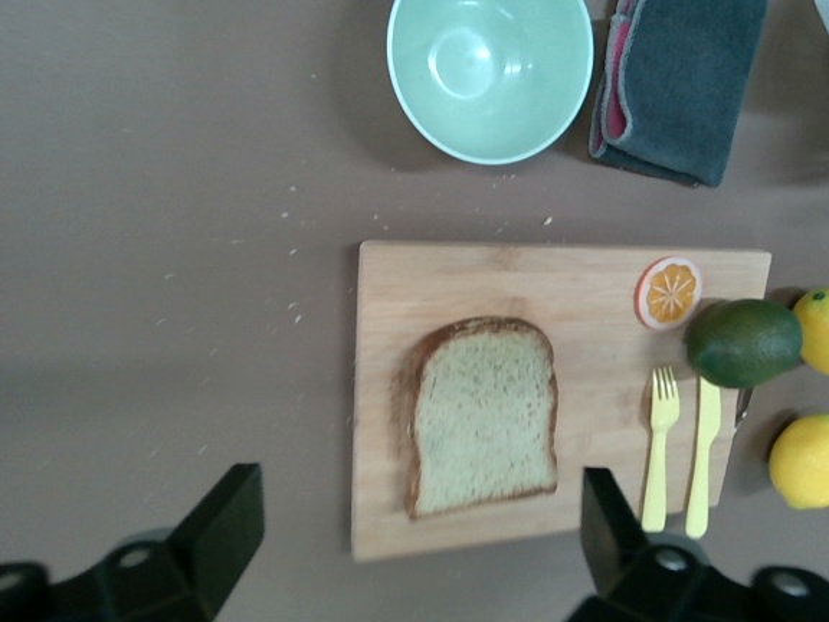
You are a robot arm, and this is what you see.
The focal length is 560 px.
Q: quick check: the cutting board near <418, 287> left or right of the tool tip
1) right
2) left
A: 2) left
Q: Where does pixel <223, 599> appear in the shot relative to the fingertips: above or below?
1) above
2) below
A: 2) below
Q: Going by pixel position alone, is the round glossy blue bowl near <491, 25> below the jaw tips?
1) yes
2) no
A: 2) no
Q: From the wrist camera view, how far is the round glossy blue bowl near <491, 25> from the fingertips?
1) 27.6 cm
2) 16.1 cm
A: 1) 27.6 cm
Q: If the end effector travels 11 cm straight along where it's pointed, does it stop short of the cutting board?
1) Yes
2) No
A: 1) Yes
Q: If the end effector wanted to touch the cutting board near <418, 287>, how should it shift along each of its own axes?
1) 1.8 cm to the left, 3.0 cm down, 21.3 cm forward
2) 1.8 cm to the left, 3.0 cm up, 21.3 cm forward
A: 2) 1.8 cm to the left, 3.0 cm up, 21.3 cm forward
